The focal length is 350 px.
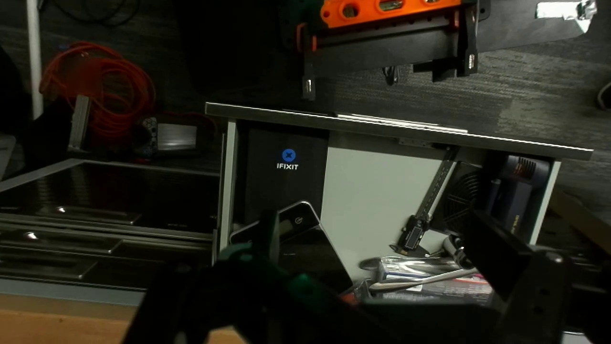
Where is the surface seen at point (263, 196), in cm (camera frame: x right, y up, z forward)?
(-7.2, -3.6, 57.5)

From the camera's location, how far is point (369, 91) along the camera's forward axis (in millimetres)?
1412

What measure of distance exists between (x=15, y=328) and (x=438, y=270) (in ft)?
2.135

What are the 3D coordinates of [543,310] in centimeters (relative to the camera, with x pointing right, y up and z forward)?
(5.7, -3.3, 8.5)

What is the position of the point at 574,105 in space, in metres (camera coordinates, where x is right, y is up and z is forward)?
(1.115, 0.288, 1.460)

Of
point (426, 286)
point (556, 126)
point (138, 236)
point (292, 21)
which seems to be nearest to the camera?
point (292, 21)

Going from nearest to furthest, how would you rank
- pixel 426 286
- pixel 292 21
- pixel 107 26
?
1. pixel 292 21
2. pixel 426 286
3. pixel 107 26

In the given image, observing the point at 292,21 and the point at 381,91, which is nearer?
the point at 292,21

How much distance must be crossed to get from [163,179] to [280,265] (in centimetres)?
70.0

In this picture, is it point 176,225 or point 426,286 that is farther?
point 176,225

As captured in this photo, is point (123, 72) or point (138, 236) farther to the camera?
point (123, 72)

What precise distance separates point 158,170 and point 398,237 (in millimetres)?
939

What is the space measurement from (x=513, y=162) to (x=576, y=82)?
4.025 feet

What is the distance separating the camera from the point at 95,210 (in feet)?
2.660

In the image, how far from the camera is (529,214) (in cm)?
58.2

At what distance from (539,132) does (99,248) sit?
5.378 ft

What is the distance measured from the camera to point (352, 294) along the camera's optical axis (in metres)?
0.626

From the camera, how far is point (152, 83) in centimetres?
135.1

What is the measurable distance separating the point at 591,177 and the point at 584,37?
0.603 m

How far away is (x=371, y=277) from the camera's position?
2.094 feet

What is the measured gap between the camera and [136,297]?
0.549 m

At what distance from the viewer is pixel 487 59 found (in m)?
1.404

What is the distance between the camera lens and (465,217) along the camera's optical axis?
0.612 m
